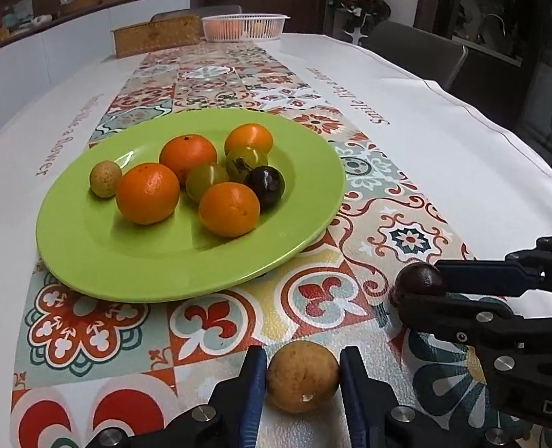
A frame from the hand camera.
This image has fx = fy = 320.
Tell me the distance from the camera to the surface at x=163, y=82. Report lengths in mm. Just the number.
469
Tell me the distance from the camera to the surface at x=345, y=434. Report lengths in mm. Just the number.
104
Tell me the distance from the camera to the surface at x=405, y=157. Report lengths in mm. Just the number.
280
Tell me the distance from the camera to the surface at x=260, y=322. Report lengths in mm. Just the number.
144
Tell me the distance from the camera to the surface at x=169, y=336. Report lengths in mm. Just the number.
137
